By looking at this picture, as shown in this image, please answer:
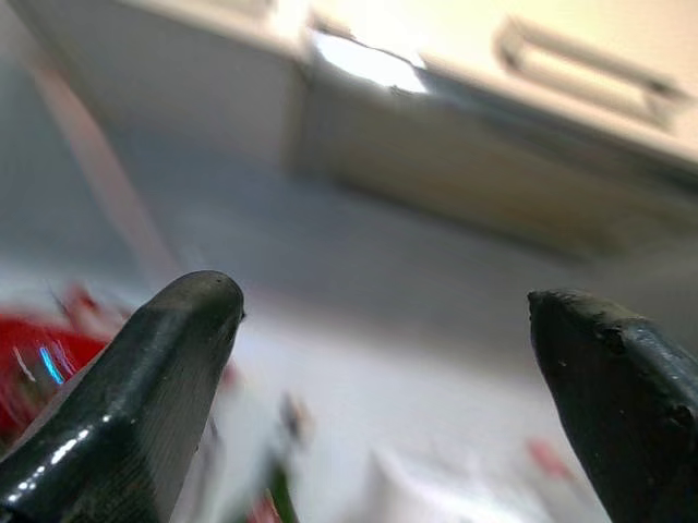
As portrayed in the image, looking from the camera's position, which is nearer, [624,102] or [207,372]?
[207,372]

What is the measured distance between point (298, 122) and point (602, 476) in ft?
1.742

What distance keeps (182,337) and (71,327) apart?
41.9 centimetres

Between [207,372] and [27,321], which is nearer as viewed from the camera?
[207,372]

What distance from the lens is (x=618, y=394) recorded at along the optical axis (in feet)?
0.227

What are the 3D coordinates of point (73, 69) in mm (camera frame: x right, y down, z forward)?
(-344, -233, 551)

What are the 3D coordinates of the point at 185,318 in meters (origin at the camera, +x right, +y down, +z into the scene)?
(-0.026, 0.010, 0.071)

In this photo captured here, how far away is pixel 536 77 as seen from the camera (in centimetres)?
43.8

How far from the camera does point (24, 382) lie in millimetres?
385

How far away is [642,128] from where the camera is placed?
1.438ft

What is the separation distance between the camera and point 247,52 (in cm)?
43.9

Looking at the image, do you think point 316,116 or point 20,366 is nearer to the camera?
point 20,366

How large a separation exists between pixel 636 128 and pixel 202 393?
49.8cm

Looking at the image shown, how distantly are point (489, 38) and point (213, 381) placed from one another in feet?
1.530

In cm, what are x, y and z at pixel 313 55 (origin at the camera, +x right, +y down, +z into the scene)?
(-3.5, -19.6, 43.0)

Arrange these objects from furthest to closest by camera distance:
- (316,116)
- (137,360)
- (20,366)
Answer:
(316,116)
(20,366)
(137,360)

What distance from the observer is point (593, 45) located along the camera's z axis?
1.505 feet

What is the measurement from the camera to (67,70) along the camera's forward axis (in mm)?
558

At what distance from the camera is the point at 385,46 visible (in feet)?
1.403

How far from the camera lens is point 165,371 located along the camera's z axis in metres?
0.062

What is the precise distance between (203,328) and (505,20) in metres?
0.494

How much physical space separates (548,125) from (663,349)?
1.454ft

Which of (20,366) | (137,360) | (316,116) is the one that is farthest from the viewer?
(316,116)
